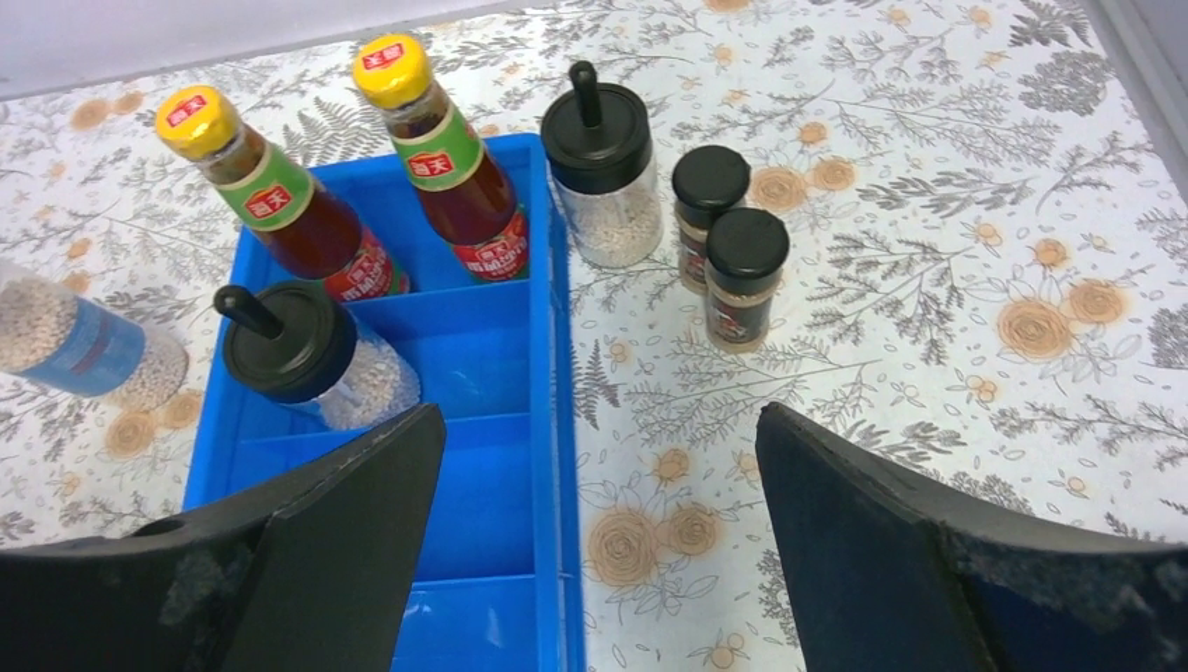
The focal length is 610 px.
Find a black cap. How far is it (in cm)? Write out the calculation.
Location: (596, 133)
Endpoints: (549, 106), (644, 169)
Apparent size = √((644 - 549)² + (169 - 106)²) = 114 px
True size ≈ 6.6 cm
Depth = focal length · true size / apparent size = 610 · 6.6 / 114 = 35.3 cm
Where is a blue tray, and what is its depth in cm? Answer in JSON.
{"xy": [481, 335], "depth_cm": 41.4}
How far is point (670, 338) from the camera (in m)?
0.398
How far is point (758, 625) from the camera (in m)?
0.326
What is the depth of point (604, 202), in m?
0.356
